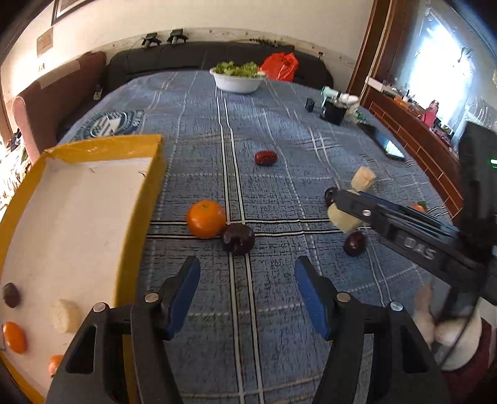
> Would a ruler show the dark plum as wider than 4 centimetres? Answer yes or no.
no
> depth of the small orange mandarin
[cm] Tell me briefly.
Depth: 15.8 centimetres.
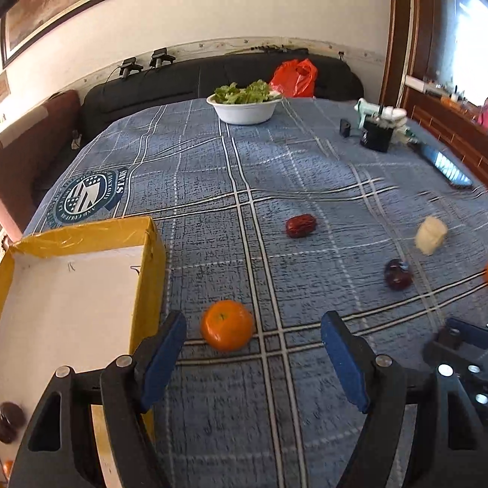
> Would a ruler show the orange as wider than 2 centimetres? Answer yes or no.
yes
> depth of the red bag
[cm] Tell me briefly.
Depth: 79.8 centimetres.
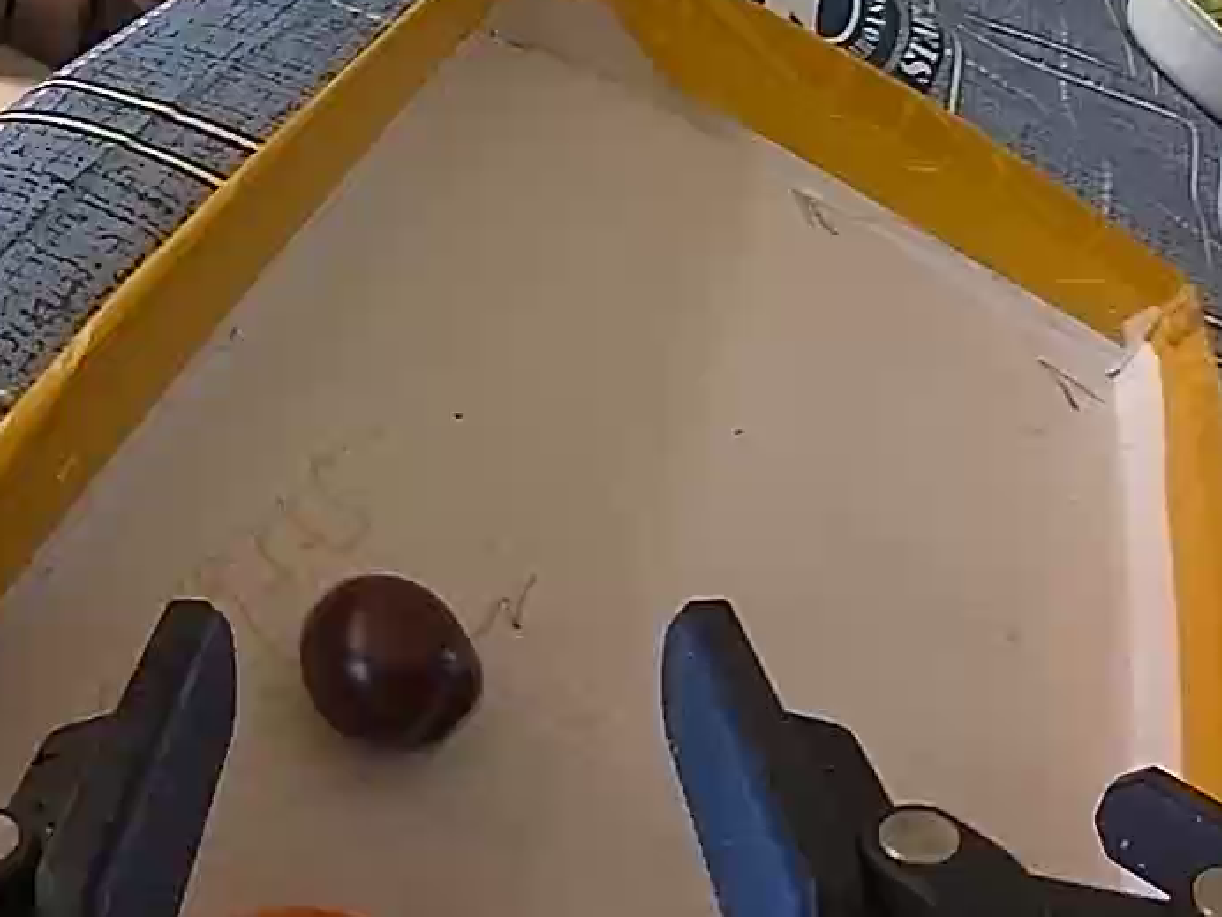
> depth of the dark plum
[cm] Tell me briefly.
Depth: 15.3 centimetres.
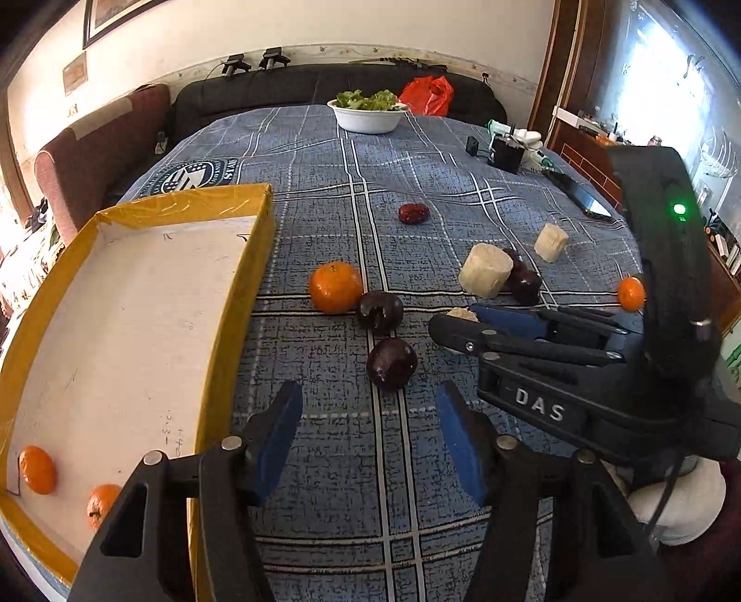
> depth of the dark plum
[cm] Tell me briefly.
Depth: 15.0 centimetres.
